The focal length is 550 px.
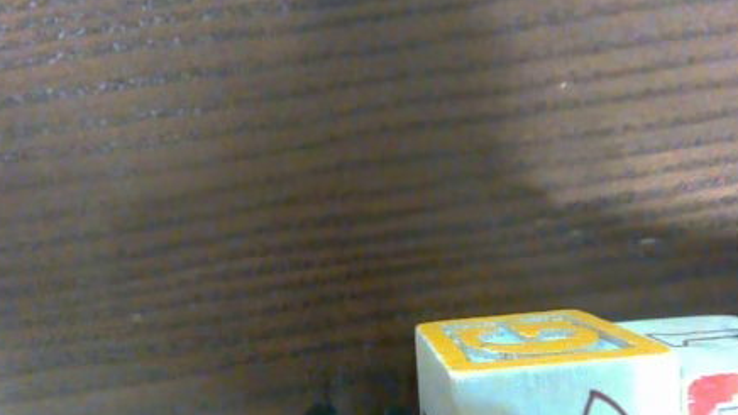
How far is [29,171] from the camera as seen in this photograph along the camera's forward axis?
0.301 feet

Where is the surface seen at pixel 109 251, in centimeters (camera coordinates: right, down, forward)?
(-4.4, 0.8, 9.3)

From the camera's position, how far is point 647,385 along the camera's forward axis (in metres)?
0.071

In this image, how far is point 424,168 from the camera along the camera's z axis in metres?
0.097

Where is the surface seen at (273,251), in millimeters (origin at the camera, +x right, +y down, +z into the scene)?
(-17, 8, 95)

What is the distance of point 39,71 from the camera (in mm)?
92

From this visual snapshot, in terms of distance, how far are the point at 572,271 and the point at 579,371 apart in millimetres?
31

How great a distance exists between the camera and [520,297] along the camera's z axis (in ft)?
0.322

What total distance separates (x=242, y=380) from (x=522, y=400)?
49 millimetres

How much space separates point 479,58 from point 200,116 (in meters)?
0.049

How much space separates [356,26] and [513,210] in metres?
0.042

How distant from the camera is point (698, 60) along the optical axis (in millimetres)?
101

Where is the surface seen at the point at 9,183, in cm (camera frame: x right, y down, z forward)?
(-6.1, -0.4, 9.2)

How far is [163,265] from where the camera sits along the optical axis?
93 mm

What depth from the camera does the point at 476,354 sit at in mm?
77

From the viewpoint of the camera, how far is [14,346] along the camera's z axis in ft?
0.300

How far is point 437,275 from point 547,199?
0.024 meters

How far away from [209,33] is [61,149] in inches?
1.25
